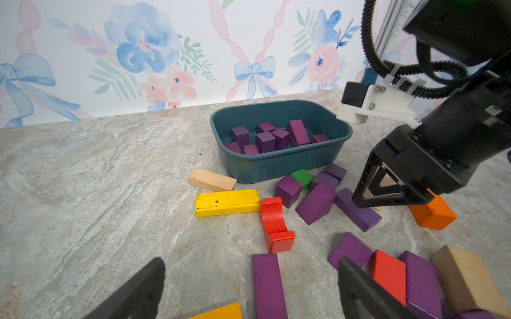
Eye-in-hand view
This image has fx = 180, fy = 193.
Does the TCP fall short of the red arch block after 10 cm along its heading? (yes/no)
No
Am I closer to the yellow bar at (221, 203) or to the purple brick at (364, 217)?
yellow bar
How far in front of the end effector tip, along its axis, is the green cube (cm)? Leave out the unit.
19.2
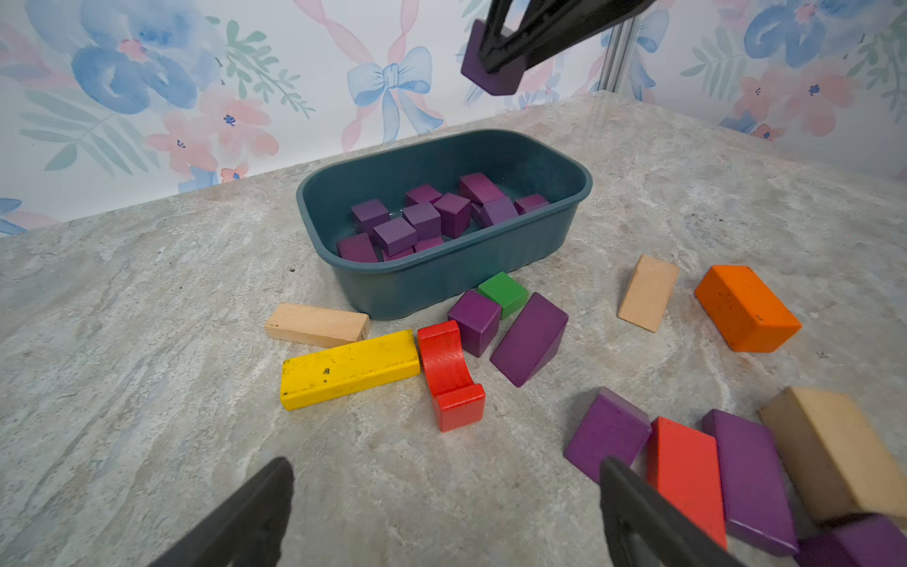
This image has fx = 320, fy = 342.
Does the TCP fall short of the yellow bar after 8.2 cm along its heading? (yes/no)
Yes
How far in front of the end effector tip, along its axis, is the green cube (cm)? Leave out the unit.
16.6
